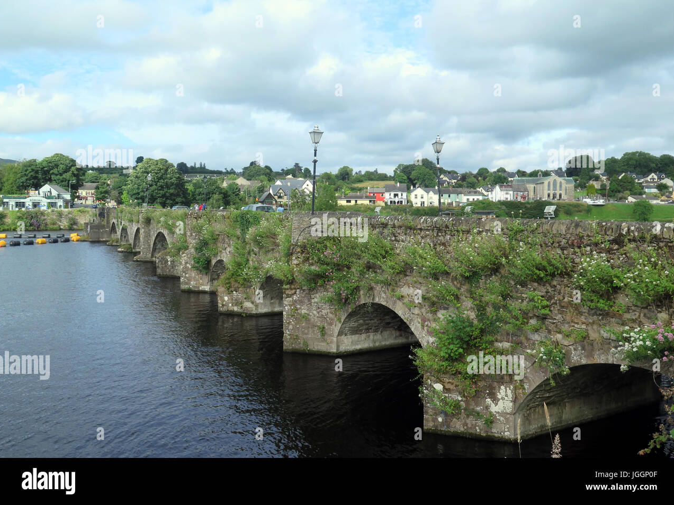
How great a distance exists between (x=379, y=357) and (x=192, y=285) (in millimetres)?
20892

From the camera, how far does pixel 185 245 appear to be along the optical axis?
41.1 metres

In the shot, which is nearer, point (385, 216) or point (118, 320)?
point (385, 216)

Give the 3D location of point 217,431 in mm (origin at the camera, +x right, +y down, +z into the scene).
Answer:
(-3870, 5788, 16268)

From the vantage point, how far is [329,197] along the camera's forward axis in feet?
156

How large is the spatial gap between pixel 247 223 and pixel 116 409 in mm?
15391

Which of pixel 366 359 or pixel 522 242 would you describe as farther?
pixel 366 359

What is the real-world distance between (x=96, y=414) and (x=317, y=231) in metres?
10.8

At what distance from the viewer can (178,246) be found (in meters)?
42.1

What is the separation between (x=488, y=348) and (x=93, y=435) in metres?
12.5

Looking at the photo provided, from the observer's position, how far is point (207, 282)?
38.4m

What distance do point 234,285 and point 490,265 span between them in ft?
68.4

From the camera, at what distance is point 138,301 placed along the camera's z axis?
36.6 metres

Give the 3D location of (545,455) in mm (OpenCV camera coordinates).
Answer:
(5665, 5521, 13653)

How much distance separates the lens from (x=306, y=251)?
72.6 ft

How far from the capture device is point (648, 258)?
34.9 feet

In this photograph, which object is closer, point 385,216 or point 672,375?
point 672,375

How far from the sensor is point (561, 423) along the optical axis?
48.5ft

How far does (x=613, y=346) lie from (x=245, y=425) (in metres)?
11.3

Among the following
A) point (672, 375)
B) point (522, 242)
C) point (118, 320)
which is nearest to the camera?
point (672, 375)

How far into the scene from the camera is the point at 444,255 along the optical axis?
15594 millimetres

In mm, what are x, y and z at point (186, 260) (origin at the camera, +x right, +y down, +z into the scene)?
(-11619, 612, 38743)

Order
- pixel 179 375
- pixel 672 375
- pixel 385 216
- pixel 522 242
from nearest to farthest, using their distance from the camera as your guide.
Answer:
pixel 672 375 < pixel 522 242 < pixel 385 216 < pixel 179 375
